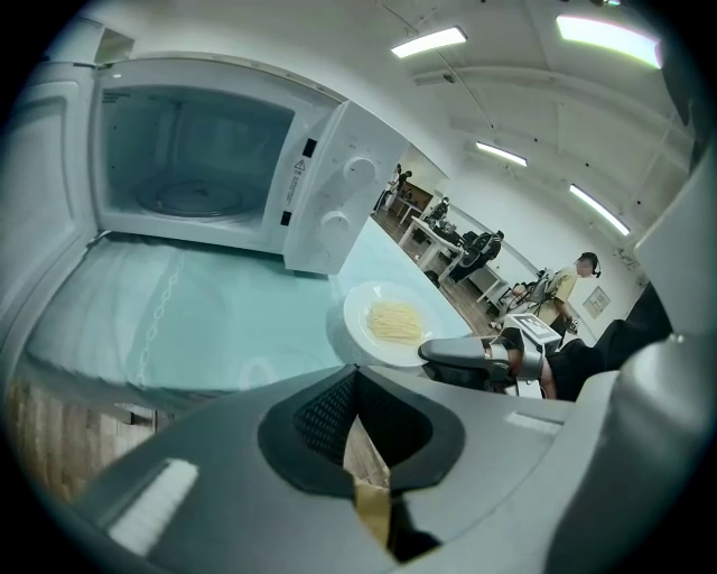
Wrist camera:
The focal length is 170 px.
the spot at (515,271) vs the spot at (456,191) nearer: The spot at (515,271)
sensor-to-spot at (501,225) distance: 341.4 cm
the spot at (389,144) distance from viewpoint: 16.9 cm
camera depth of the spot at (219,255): 22.1 cm
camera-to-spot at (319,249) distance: 24.8 cm
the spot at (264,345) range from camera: 16.7 cm
